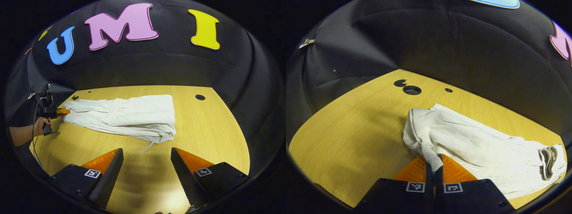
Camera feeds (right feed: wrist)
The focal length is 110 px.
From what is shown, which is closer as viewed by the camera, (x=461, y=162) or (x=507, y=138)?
(x=461, y=162)

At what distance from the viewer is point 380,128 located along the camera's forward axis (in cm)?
17.5

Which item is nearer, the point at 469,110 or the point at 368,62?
the point at 469,110

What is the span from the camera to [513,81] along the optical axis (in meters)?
0.255

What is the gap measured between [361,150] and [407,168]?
0.288ft

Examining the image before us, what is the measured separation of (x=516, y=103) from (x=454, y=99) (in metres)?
0.259

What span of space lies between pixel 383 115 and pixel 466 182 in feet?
0.629

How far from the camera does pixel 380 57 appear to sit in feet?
1.265

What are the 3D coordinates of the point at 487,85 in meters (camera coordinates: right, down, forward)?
(0.203, -0.085, 0.323)

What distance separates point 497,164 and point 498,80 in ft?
0.931

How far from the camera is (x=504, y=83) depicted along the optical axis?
0.919 feet

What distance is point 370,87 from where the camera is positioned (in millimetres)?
273

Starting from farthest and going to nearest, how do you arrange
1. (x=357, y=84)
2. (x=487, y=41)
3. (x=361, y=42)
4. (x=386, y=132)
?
1. (x=357, y=84)
2. (x=361, y=42)
3. (x=487, y=41)
4. (x=386, y=132)

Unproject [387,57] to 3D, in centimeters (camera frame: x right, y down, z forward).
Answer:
(-18.1, -24.1, 38.6)

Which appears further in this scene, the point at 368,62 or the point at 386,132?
the point at 368,62

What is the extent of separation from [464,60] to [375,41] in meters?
0.364

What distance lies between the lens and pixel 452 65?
12.67 inches

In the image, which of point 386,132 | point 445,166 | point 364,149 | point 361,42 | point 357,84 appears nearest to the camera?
point 445,166

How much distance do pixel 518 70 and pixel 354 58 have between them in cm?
62.3

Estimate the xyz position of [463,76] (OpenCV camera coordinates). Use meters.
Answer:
(0.118, -0.120, 0.340)

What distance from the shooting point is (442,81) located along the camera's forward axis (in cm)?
40.1

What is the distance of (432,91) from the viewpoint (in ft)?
1.076

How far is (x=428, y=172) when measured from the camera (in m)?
0.087
